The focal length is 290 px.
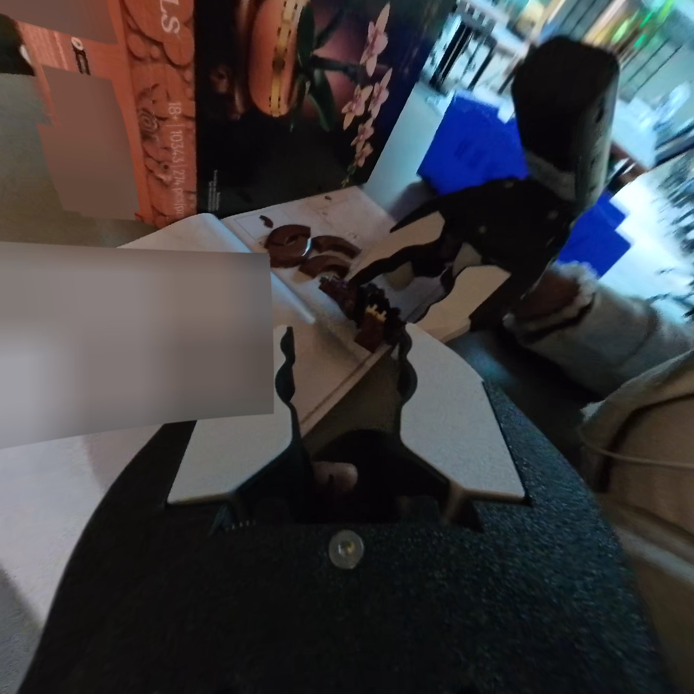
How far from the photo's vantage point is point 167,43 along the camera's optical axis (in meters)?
0.139

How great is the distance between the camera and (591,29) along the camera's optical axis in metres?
4.020

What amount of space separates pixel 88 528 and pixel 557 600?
8.3 cm

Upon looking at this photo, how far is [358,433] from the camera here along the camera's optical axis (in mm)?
194

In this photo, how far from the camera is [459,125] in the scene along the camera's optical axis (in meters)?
0.370

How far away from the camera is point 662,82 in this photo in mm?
3741

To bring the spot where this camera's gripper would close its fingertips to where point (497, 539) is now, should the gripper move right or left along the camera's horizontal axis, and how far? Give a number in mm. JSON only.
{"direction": "right", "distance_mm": 28}

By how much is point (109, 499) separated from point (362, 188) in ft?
1.283

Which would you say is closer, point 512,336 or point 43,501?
point 43,501

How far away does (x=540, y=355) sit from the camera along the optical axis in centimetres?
32.3

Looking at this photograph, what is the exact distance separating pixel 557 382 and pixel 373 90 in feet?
1.140

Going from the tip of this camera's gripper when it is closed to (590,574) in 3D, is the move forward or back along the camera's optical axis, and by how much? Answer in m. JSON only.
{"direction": "back", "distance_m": 0.095}

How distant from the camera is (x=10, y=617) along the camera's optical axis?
4.19 inches

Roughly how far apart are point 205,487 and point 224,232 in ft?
0.696

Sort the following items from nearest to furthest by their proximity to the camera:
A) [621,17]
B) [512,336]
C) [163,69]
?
[163,69]
[512,336]
[621,17]

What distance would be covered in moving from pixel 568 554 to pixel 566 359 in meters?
0.289

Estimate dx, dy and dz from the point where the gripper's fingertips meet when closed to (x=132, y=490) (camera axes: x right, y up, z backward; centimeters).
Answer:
(-4.7, -4.0, 8.1)

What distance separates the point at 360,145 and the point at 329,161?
4.5 centimetres

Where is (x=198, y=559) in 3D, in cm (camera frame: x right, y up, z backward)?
(-2.5, -3.6, -4.9)

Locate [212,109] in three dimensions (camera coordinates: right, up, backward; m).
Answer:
(-0.081, 0.143, -0.176)

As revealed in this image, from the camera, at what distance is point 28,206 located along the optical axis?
18.5cm

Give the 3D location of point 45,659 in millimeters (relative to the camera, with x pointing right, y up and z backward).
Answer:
(-44, -45, -42)

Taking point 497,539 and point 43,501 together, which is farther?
point 43,501

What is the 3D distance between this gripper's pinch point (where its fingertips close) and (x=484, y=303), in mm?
101

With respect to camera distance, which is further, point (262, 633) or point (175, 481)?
point (175, 481)

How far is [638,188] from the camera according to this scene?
4392 millimetres

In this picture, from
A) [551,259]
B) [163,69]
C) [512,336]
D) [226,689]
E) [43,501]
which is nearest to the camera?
[226,689]
